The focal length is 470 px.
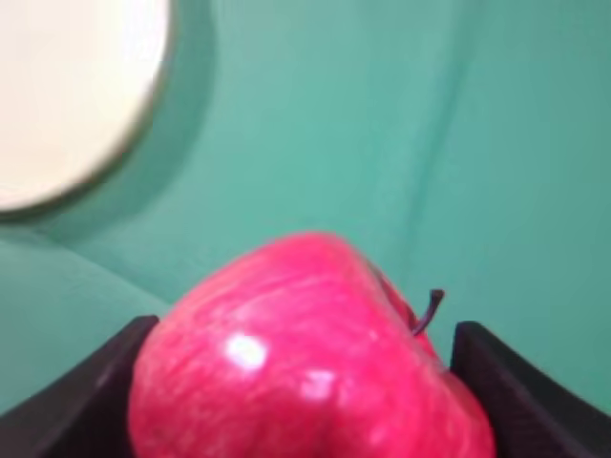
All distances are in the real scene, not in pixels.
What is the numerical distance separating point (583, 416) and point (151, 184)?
0.475 feet

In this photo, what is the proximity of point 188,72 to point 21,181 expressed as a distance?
0.074m

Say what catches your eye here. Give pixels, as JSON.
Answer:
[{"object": "apple", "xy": [305, 364]}]

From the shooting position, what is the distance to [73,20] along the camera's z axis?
0.585 ft

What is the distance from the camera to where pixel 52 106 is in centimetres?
17.7

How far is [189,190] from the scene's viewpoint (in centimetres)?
16.8

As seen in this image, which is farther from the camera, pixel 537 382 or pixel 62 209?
pixel 62 209

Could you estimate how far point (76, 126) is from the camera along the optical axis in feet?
0.574

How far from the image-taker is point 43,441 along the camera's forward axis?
6.9 centimetres

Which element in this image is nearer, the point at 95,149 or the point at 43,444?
the point at 43,444

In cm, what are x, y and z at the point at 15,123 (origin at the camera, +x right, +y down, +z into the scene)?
(-10.8, -3.7, 17.8)

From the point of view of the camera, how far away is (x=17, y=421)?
0.074m

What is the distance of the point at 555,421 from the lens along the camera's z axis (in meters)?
0.076

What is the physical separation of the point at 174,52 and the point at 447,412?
0.498 feet

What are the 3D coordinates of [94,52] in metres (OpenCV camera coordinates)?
(-0.078, -0.063, 0.176)

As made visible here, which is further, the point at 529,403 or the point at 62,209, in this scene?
the point at 62,209

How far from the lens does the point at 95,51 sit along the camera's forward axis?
0.176m
